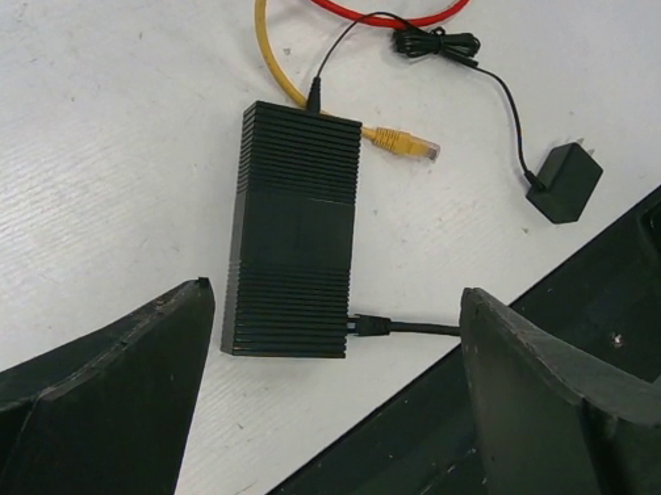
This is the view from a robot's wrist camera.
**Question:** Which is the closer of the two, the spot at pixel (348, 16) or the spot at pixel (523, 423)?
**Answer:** spot at pixel (523, 423)

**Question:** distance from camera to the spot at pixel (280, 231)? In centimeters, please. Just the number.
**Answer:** 31.5

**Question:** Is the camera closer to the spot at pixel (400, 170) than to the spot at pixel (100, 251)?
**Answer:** no

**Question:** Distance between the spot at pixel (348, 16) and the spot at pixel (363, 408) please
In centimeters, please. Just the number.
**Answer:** 24.5

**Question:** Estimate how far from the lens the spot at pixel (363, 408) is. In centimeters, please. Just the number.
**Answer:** 35.7

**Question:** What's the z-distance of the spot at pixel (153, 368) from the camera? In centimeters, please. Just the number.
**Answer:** 11.1

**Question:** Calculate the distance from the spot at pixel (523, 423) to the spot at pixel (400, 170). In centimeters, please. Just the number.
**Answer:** 29.4

